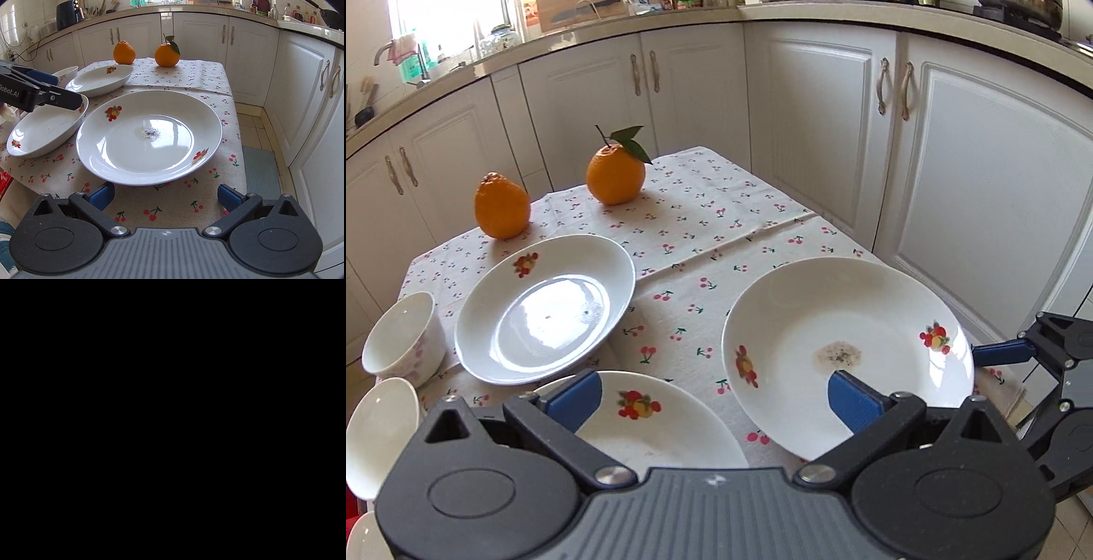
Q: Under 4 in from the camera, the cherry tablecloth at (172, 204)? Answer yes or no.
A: No
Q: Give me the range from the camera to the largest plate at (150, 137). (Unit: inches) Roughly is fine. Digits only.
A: 8
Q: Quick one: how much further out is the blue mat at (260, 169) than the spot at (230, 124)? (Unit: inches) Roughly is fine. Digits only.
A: 23
